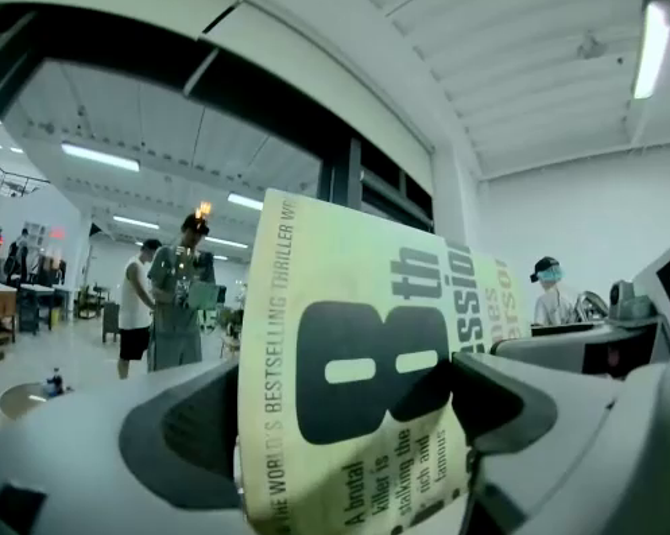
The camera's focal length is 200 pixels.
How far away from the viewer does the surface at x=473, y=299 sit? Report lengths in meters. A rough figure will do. 0.12 m
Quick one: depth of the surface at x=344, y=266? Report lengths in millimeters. 101 mm
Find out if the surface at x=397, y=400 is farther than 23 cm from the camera No
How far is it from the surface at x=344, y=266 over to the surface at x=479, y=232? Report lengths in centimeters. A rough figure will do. 213 cm
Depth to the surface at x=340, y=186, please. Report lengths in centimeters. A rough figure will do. 93 cm
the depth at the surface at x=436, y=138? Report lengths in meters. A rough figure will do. 1.40 m
